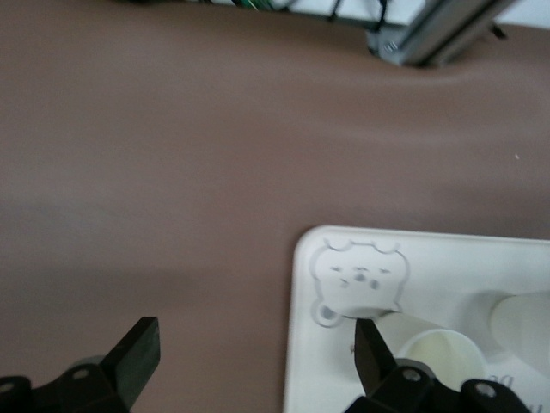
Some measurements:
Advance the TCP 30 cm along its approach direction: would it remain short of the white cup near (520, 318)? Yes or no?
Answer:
no
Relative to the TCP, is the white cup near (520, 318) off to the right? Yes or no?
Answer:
yes
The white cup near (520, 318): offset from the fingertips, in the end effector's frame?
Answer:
right 24.3 cm; down 5.5 cm; forward 14.9 cm
